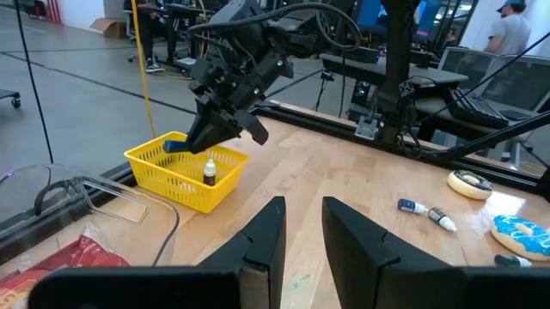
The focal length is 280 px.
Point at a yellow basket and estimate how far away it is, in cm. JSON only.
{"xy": [167, 172], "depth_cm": 37.7}
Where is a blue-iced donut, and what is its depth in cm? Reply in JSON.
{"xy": [524, 237], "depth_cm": 42.0}
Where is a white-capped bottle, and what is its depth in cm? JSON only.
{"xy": [209, 177], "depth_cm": 42.6}
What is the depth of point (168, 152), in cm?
43.7
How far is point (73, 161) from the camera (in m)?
1.833
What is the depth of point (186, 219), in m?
0.383
